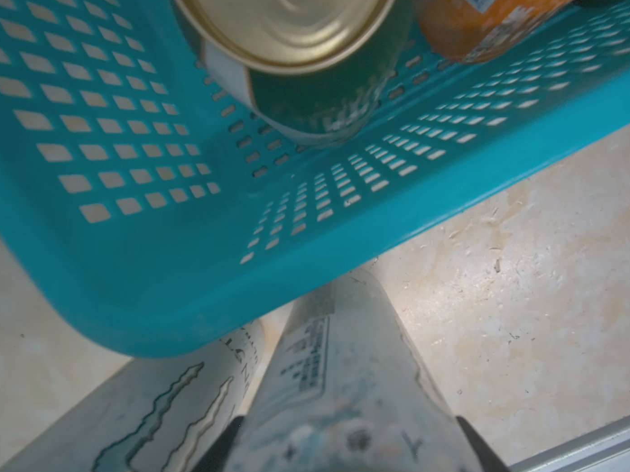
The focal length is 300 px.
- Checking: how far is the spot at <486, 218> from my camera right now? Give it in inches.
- Close to 7.2 inches.
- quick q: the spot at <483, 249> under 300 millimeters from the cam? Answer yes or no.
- yes
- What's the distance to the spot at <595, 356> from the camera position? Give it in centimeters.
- The spot at <595, 356> sits about 19.3 centimeters away.
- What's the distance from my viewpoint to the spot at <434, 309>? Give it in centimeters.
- It's 19.6 centimeters away.
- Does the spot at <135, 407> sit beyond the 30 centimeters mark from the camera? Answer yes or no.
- no
